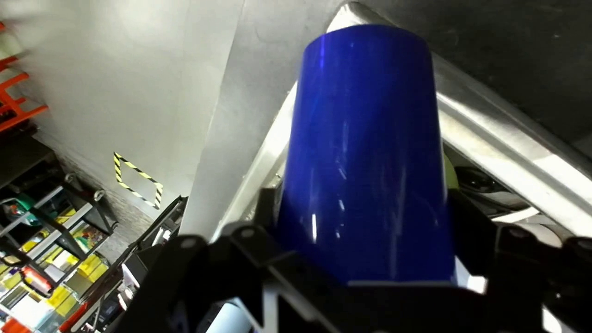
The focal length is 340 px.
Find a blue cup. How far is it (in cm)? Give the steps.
Location: (366, 139)
Edges: (288, 154), (441, 154)
Apparent span = 441 - 288 = 153 px
Real span ~ 6.0 cm
Depth = focal length * real span / apparent span = 340 * 6.0 / 153 = 13.3 cm
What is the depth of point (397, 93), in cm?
12.9
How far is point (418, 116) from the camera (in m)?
0.13
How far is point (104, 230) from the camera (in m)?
3.11
